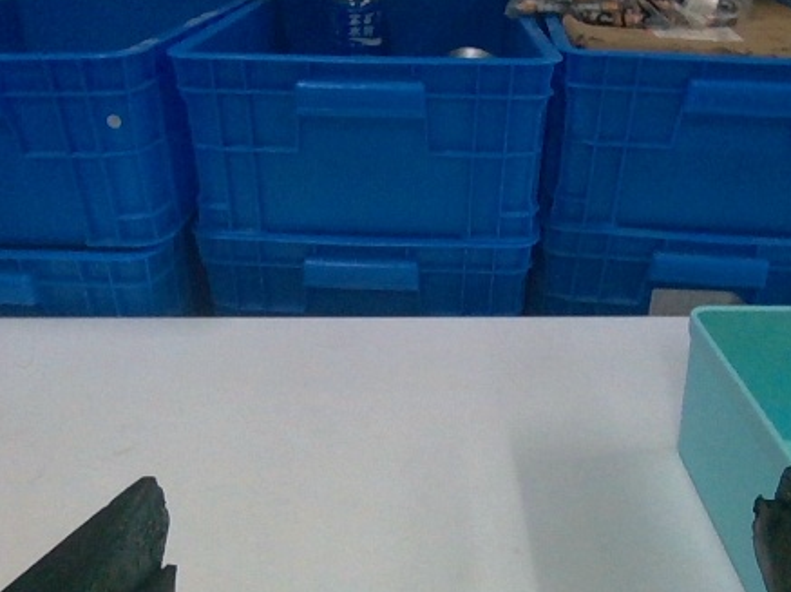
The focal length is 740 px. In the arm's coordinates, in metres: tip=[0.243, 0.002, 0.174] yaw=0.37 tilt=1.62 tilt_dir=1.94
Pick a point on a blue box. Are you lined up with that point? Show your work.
Blue box: pixel (715, 415)
Spot straight below the gripper: below the picture
Gap right in the picture ~ 0.166 m
Gap up in the picture ~ 0.263 m
Picture right, in the arm's axes = (cos(yaw), sin(yaw)) = (cos(0.37), sin(0.37)) = (0.932, 0.362)
Picture up, in the arm's axes = (-sin(yaw), cos(yaw)) = (-0.362, 0.932)
Move = gap right * picture right + gap up * picture up = 0.166 * (0.932, 0.362) + 0.263 * (-0.362, 0.932) = (0.060, 0.305) m
Goal = tip + move = (0.243, 0.002) + (0.060, 0.305) = (0.303, 0.307) m
Distance to move = sqrt(0.060**2 + 0.305**2) = 0.311 m
Lined up (within 0.02 m)? 0.311 >= 0.02, so no
